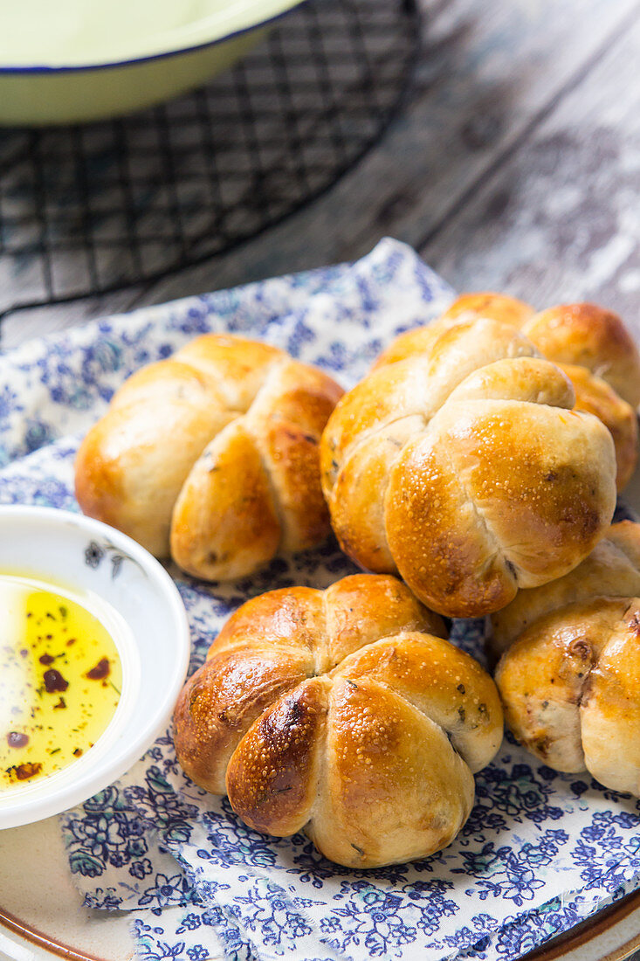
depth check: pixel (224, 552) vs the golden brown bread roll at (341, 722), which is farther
Pixel (224, 552), I'd say.

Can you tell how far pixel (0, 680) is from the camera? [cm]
Approximately 41.4 cm.

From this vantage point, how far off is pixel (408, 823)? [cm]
Around 37.7 cm.

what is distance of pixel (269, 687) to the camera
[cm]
The camera is 38.8 cm from pixel (269, 687).

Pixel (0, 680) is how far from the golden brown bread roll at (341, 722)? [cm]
They're about 10.5 cm apart.

